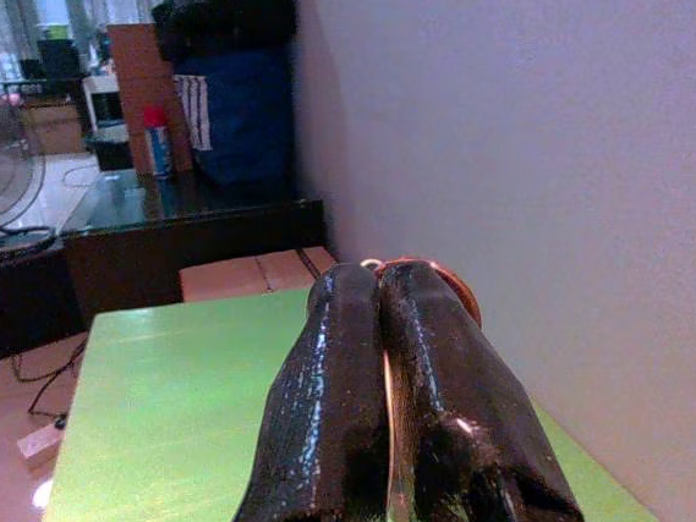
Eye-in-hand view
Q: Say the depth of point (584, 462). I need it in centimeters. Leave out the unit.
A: 44.1
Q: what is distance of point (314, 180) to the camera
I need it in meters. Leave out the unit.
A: 1.064
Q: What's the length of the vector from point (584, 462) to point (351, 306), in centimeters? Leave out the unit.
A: 45.0
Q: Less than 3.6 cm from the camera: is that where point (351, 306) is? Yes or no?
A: No
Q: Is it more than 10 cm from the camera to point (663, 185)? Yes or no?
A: Yes
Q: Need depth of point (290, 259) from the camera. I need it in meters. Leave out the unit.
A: 0.975
